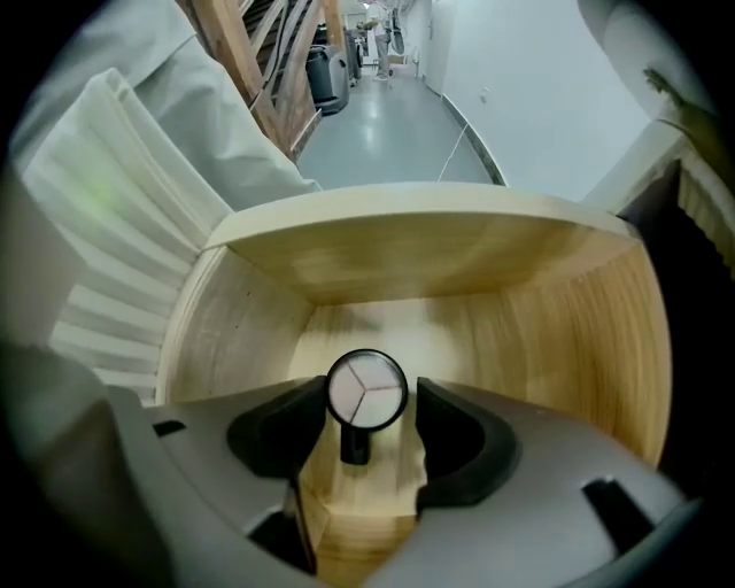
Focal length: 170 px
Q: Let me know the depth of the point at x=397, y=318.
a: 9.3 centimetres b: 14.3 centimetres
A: b: 14.3 centimetres
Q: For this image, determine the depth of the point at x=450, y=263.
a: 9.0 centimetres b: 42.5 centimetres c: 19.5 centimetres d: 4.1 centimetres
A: a: 9.0 centimetres
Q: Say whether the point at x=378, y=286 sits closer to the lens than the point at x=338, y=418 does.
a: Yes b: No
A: b: No
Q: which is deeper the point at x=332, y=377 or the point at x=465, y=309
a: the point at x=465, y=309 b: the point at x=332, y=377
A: a: the point at x=465, y=309
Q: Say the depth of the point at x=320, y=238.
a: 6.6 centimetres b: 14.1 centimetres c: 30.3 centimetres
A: a: 6.6 centimetres
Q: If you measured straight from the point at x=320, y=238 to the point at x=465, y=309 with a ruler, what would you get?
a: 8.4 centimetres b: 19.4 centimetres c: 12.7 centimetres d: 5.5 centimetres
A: c: 12.7 centimetres
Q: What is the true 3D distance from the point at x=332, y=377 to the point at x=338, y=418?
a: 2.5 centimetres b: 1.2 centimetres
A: a: 2.5 centimetres
